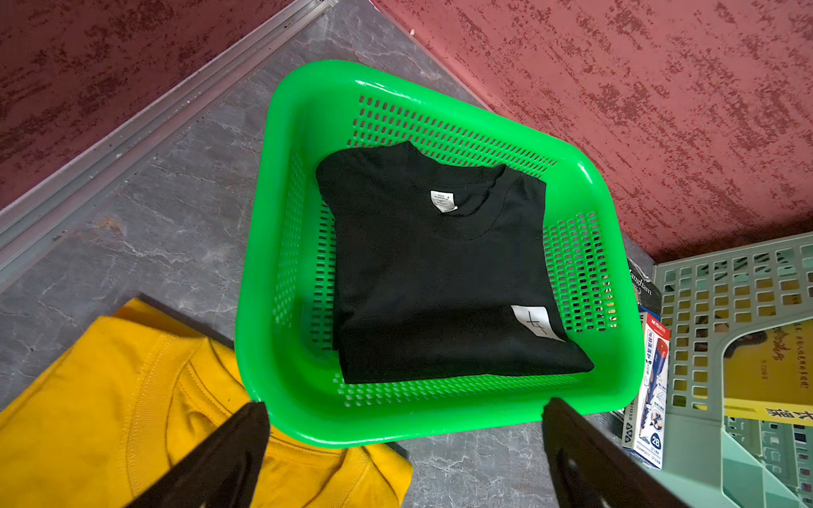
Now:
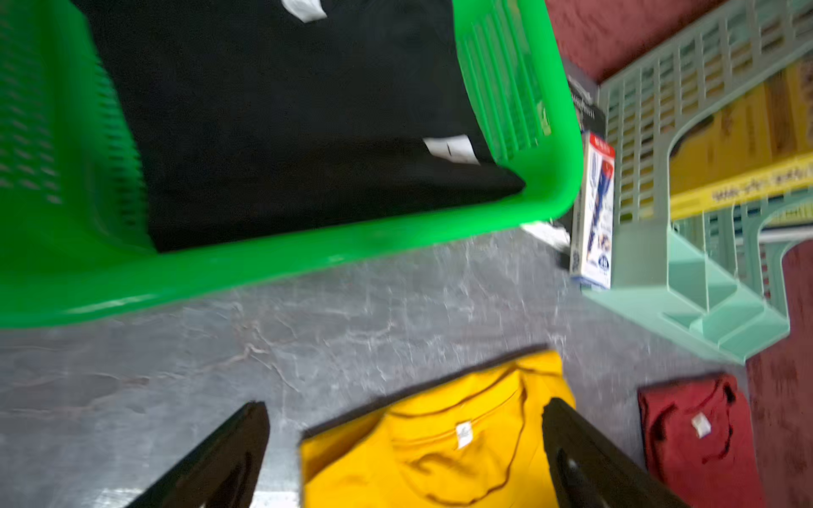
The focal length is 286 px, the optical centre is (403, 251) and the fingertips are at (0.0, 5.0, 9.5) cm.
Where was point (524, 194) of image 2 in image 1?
[593, 378]
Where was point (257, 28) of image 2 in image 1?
[414, 216]
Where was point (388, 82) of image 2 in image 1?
[491, 258]
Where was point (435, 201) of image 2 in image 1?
[521, 368]
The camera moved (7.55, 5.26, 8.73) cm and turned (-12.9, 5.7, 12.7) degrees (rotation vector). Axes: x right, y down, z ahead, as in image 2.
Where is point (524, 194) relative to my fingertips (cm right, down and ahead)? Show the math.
Match in image 1: (593, 378)
Lens distortion: small, but non-square pixels can throw off triangulation
Estimated depth ~ 23.6 cm
Right of the camera ~ 10.0 cm
Down from the camera ~ -4.4 cm
From the fingertips = (right, down, depth) - fingertips = (10.0, -4.4, 23.6) - (0.0, 5.0, 9.5) = (10.0, -9.4, 14.1) cm
Is that point where the fingertips would close? no
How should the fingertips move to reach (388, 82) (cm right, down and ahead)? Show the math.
Match in image 1: (491, 258)
Lens distortion: small, but non-square pixels can throw off triangulation
Estimated depth ~ 25.3 cm
Right of the camera ~ -1.3 cm
Down from the camera ~ -14.0 cm
From the fingertips = (right, down, depth) - fingertips = (-1.3, -14.0, 25.3) - (0.0, 5.0, 9.5) = (-1.3, -19.0, 15.8) cm
Is that point where the fingertips would close? no
